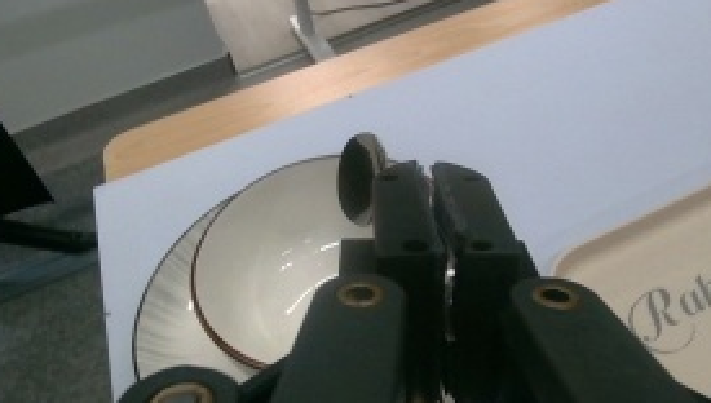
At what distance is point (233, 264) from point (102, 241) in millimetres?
157

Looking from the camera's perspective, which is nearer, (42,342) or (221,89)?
(42,342)

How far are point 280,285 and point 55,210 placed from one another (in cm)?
140.6

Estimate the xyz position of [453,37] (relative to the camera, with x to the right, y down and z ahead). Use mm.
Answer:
(93, -154, 530)

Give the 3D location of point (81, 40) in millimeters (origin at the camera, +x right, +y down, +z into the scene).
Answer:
(-753, -445, 1608)

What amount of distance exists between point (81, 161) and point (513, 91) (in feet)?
4.88

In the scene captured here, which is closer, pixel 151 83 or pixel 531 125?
pixel 531 125

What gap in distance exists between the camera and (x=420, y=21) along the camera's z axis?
1.92 m

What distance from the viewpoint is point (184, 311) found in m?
0.29

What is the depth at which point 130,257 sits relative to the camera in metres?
0.36

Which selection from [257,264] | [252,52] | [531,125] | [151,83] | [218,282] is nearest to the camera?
[218,282]

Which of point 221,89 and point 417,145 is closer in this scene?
point 417,145

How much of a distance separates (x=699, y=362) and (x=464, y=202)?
0.21m

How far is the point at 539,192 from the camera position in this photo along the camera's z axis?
336mm

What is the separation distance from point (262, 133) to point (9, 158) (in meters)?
1.02

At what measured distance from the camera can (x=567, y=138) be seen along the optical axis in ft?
1.21

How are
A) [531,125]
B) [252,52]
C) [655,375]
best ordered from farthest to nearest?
[252,52], [531,125], [655,375]

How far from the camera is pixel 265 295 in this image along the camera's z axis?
0.27 meters

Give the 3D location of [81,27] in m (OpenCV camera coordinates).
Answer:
(-0.743, -0.474, 1.586)

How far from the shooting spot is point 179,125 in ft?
1.64

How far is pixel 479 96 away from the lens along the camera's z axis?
419mm

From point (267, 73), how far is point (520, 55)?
1.47 m

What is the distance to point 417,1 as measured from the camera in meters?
2.05
